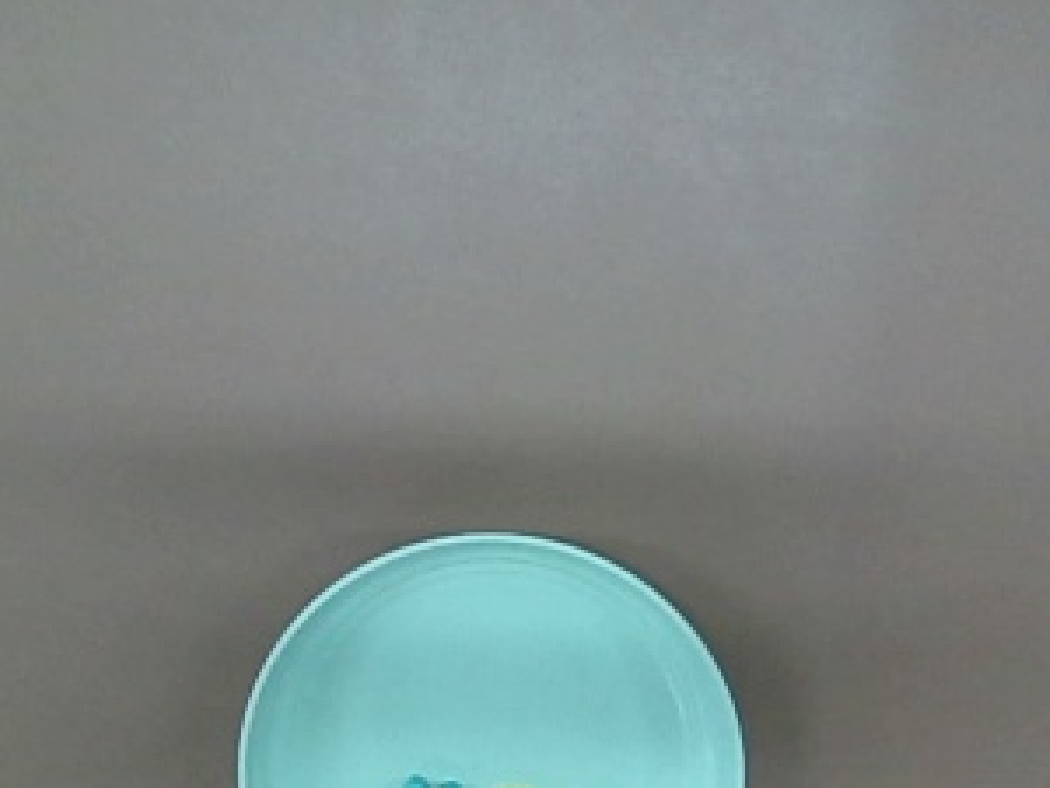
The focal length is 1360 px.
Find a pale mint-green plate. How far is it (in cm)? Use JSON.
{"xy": [491, 747], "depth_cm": 55.1}
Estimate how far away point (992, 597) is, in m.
0.55
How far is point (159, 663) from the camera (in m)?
0.55
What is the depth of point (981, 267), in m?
0.53
